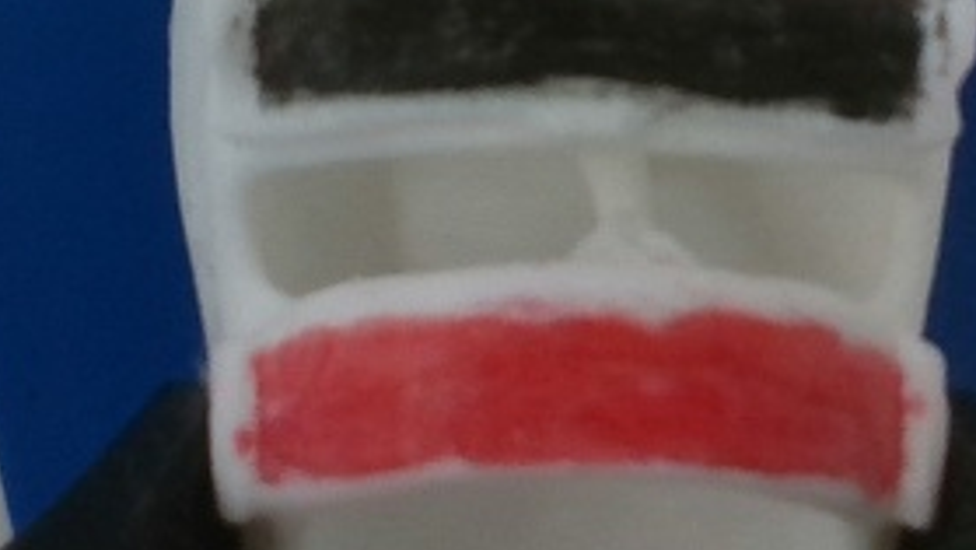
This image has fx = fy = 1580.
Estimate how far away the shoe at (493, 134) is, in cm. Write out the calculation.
True span ≈ 5.7 cm
Edge pixels: (173, 134), (956, 134)
Apparent span = 956 − 173 = 783 px
Depth = focal length × true span ÷ apparent span = 1580 × 5.7 ÷ 783 = 11.5 cm
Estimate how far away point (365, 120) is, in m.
0.110
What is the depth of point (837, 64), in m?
0.109
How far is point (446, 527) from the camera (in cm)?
10.7
